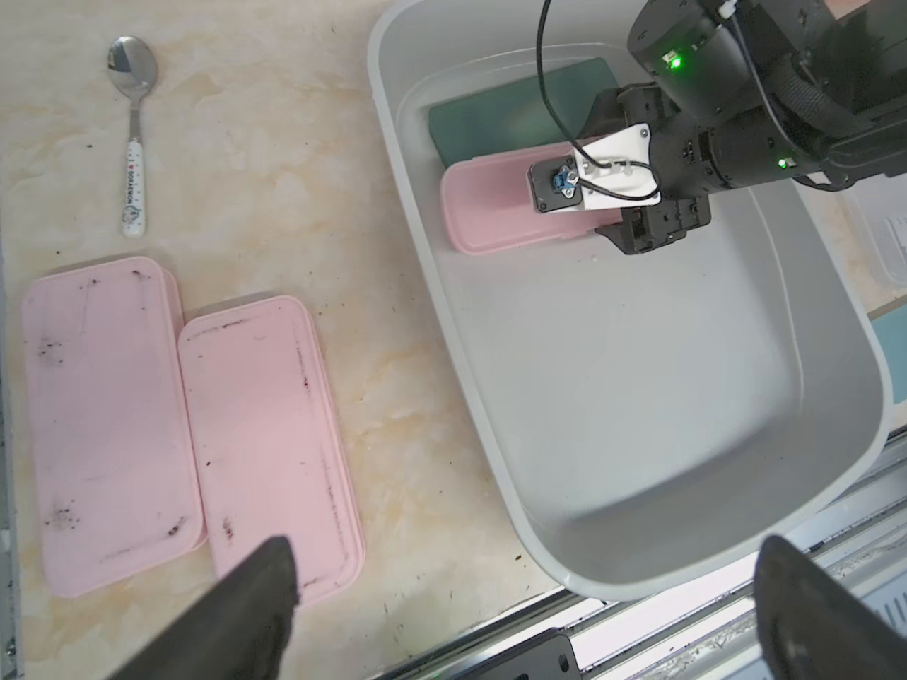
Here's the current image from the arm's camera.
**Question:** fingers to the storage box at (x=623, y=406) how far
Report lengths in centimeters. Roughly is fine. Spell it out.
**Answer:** Thirty-three centimetres.

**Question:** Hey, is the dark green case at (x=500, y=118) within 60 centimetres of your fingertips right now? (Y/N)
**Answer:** Y.

